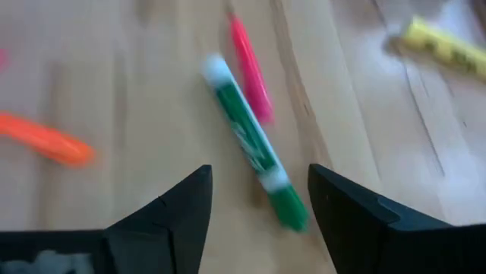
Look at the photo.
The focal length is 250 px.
From fingertips to the white-tipped green marker, what's the distance? Report lengths in centimeters. Approximately 4.5 cm
